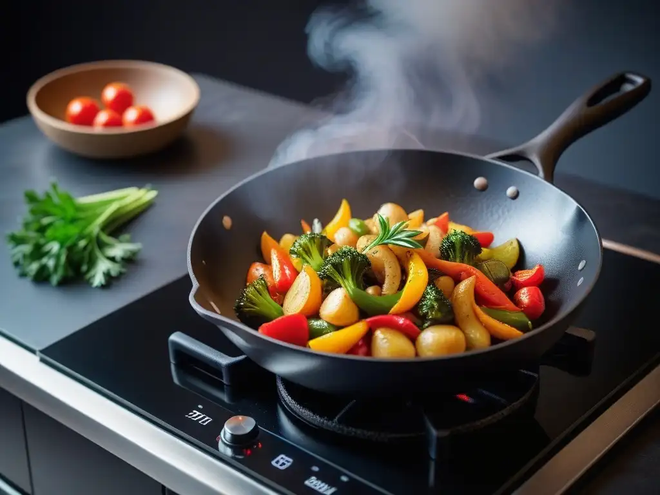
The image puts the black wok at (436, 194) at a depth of 100.2 cm.
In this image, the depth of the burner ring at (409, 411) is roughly 80.9 cm.
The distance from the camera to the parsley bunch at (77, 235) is 100.4 cm.
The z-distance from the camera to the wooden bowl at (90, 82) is 129.3 cm.
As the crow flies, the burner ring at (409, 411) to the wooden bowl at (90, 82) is 63.3 cm.
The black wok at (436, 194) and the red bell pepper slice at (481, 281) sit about 17.6 cm from each other.
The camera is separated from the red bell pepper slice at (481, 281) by 83.9 cm.
